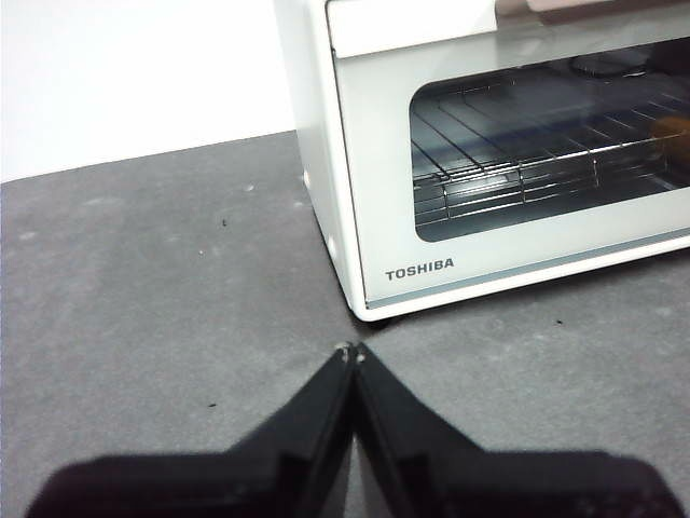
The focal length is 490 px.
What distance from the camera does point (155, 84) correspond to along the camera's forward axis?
25.44 inches

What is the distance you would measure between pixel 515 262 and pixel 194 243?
290 millimetres

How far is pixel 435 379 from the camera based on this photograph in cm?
27.8

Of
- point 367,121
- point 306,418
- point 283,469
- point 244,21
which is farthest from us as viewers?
point 244,21

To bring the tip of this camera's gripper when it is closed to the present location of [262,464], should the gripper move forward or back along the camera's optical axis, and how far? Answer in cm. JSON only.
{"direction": "back", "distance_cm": 6.8}

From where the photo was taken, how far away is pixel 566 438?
0.780 feet

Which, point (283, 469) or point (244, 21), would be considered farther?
point (244, 21)

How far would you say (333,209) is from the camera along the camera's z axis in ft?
0.876

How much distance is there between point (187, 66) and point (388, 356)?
523mm

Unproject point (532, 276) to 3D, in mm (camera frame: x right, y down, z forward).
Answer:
(108, 10, 297)

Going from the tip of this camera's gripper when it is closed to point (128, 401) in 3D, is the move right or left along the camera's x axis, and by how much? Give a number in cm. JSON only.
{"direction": "left", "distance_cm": 13.4}

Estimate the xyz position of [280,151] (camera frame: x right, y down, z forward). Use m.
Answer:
(-0.094, -0.140, 0.635)

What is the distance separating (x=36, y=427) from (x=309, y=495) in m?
0.282

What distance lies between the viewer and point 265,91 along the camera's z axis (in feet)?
2.225

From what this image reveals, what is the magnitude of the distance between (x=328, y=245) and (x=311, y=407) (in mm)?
265

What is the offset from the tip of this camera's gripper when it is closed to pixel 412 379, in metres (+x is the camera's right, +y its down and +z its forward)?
(0.033, 0.039, 0.157)

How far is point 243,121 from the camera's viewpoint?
2.271 feet

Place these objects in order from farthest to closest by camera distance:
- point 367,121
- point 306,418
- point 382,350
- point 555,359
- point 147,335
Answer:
point 147,335, point 382,350, point 555,359, point 367,121, point 306,418

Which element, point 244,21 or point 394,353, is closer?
point 394,353

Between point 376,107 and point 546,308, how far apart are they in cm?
17.9

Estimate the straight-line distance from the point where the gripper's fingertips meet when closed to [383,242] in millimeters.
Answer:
149

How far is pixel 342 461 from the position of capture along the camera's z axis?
0.103 meters

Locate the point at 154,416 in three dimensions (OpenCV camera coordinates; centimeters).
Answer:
(-11.3, 8.9, 28.1)

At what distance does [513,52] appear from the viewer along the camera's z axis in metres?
0.224

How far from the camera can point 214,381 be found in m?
0.298

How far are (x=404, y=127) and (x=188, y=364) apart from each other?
0.201 m
